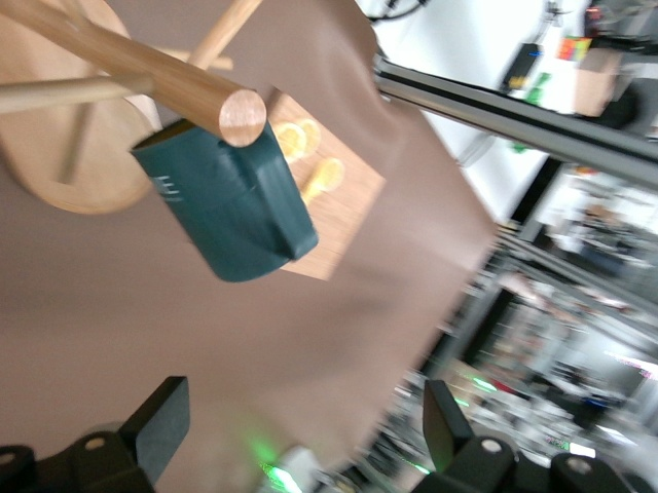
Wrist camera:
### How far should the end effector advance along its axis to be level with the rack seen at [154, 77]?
35 millimetres.

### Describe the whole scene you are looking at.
A dark teal mug hangs on a wooden stand with a round base, next to a wooden board with yellow, spoon-like items on it. They are on a plain brownish surface, seen at a tilt, with black gripper fingers at the bottom. Beyond the surface are metal frame bars and a blurry, cluttered room.

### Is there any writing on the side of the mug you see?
Yes, there is some small pale writing on the side of the mug.

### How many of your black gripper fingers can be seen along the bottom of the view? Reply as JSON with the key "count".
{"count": 2}

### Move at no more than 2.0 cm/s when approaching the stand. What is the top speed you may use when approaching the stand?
The top speed is 2.0 cm/s.

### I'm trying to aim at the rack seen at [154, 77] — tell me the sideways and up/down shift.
74 millimetres left, then 142 millimetres up.

